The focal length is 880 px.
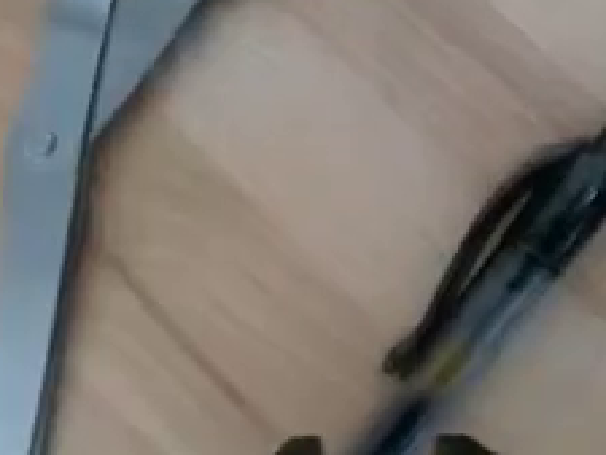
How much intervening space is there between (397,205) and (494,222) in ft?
0.049

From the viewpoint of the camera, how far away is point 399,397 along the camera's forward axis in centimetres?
12.7

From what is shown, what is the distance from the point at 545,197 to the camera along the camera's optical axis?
4.73 inches

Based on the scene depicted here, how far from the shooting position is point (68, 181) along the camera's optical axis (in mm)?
143

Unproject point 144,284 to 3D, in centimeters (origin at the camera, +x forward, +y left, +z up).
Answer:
(14.2, 2.6, -0.9)

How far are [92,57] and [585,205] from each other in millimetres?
77

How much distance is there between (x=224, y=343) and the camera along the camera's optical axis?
138 millimetres

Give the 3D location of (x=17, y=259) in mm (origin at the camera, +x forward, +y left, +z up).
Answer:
(146, 48, -6)

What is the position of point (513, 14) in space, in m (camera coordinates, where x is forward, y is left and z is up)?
(0.126, -0.029, 0.029)

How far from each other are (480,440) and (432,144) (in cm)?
4.4

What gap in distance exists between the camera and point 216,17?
0.456 ft

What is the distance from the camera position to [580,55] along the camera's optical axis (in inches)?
4.86

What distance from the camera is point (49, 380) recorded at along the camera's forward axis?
14.7cm

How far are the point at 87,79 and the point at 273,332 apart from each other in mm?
50

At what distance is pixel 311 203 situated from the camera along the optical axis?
134 mm

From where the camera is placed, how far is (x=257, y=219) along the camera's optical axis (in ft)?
0.448
